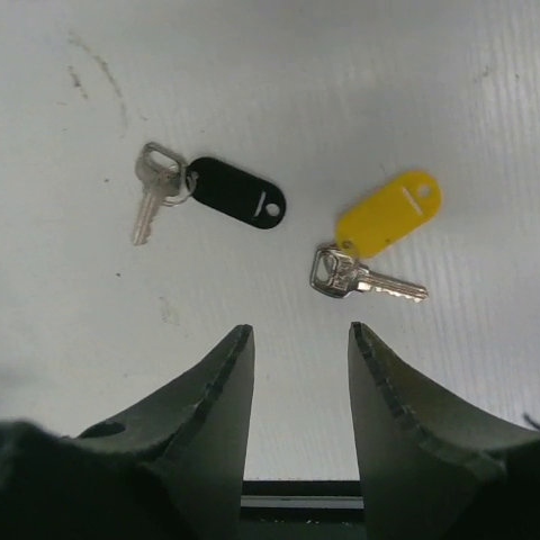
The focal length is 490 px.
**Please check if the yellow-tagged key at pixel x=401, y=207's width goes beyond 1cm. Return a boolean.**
true

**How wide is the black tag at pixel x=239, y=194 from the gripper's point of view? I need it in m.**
~0.02m

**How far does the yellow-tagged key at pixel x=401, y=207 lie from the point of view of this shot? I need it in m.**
~0.20m

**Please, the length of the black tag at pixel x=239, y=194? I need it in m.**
~0.04m

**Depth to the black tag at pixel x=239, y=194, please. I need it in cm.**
~22cm

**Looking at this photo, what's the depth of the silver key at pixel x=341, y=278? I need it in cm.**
~22cm

